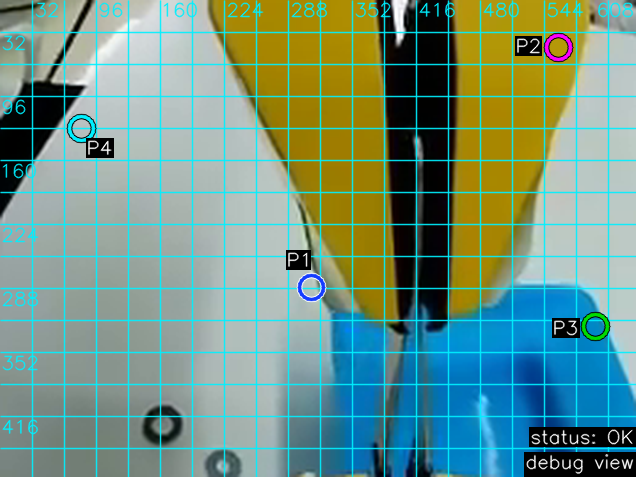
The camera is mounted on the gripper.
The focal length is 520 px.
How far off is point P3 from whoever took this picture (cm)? Around 20.5 cm.
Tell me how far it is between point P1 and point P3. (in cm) They're about 15.0 cm apart.
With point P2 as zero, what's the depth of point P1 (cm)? 22.2 cm, approximately.
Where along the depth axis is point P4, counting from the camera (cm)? I'd estimate 39.2 cm.
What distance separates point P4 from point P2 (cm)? Best guess: 40.7 cm.
